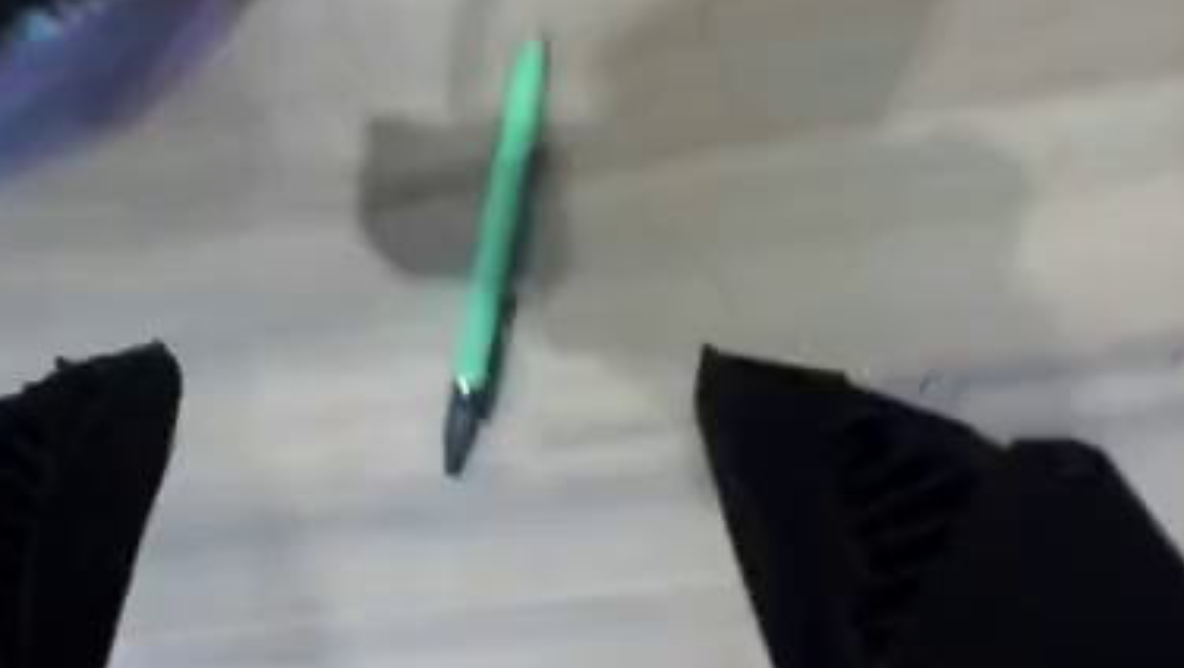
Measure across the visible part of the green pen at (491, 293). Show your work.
Actual size ≈ 14.5 cm
Endpoints: (457, 478), (538, 41)
Size in the image = √((538 − 457)² + (478 − 41)²) = 444 px
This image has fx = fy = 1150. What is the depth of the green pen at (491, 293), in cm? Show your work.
Distance = focal length × actual size ÷ size in the image = 1150 × 14.5 ÷ 444 = 37.6 cm
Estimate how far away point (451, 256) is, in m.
0.37
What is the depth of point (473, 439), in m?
0.38
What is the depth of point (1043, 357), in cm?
34.5
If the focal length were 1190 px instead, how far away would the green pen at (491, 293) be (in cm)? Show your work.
Distance = focal length × actual size ÷ size in the image = 1190 × 14.5 ÷ 444 = 38.9 cm
